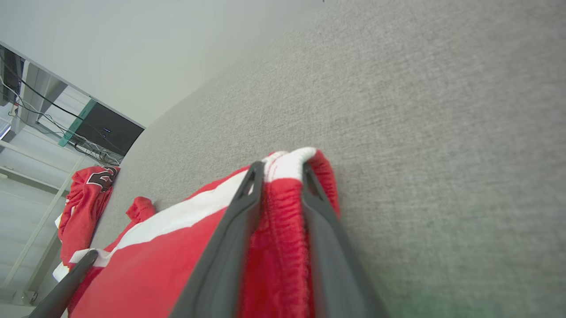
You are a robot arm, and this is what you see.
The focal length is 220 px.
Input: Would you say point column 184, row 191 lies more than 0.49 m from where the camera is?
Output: No.
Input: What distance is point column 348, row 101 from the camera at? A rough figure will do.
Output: 14 cm.
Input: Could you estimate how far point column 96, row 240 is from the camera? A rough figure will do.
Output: 33 cm.
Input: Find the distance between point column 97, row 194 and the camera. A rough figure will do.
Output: 39 cm.
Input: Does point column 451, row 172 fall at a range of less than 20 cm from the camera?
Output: Yes.
